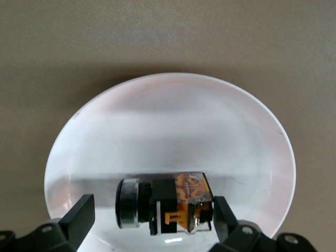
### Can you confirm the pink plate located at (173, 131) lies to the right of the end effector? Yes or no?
yes

